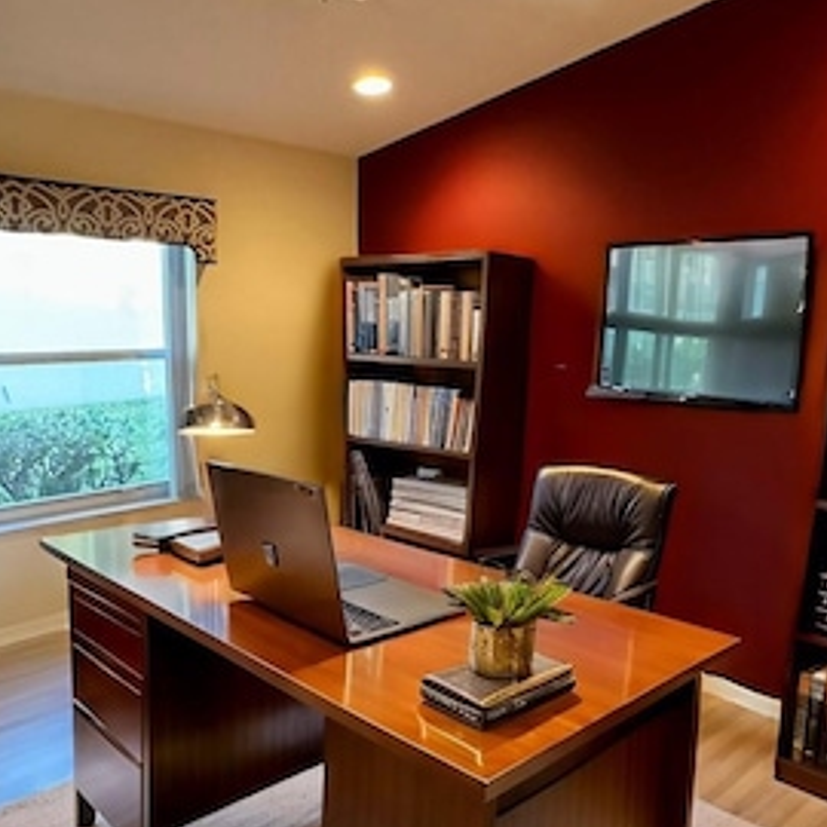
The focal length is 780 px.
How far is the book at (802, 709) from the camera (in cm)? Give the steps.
Endpoints: (808, 668), (799, 760)
Actual size ≈ 29.4 cm
Size in pixels = √((808 - 799)² + (760 - 668)²) = 92 px
Depth = focal length × actual size / size in pixels = 780 × 29.4 / 92 = 249.3 cm
